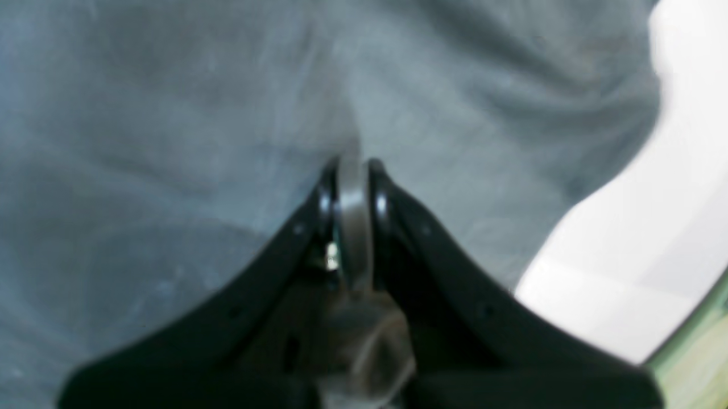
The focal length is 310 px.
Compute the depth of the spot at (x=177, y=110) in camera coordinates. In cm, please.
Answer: 10.7 centimeters.
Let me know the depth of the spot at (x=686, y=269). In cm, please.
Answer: 22.6 centimeters.
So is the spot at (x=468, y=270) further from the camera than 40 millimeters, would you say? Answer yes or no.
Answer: Yes.
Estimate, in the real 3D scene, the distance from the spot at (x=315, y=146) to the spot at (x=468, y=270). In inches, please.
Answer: 3.1 inches.
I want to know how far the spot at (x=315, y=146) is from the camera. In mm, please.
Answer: 122 millimeters.
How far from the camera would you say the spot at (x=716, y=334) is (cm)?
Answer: 27.1 centimeters.
